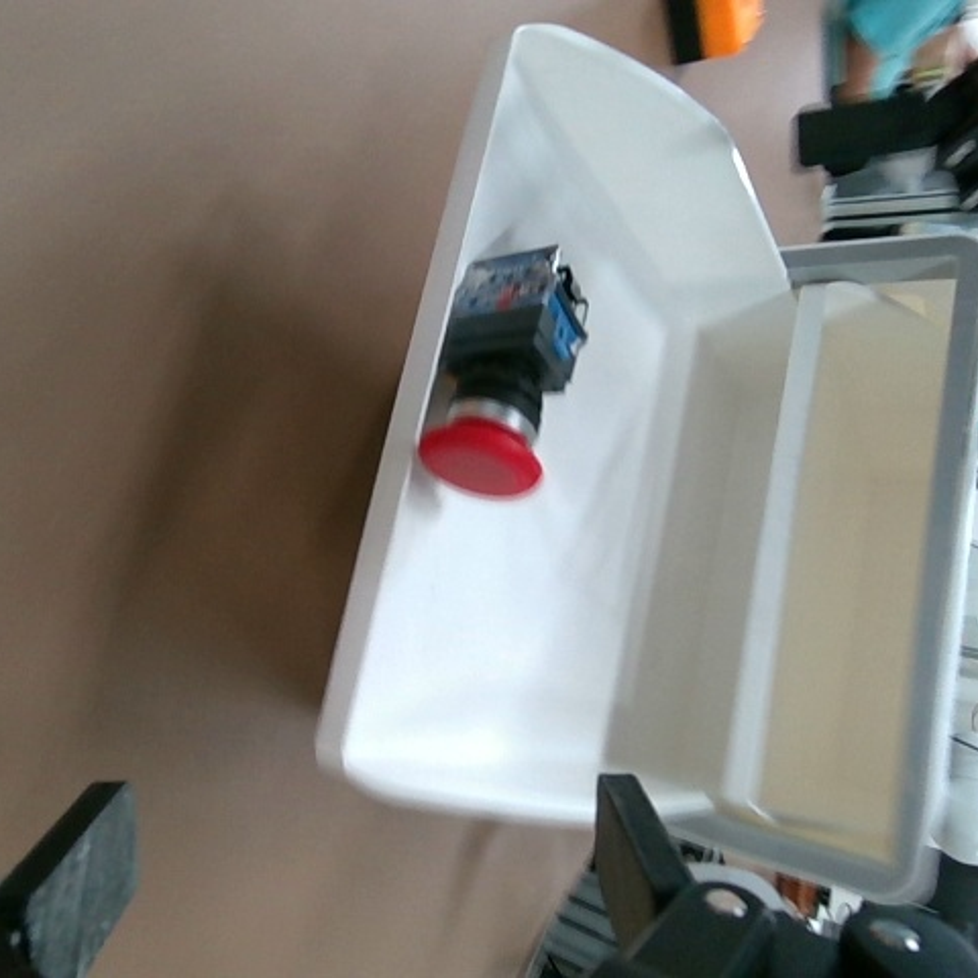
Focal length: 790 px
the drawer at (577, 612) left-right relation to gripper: Right
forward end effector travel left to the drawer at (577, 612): 0.200 meters
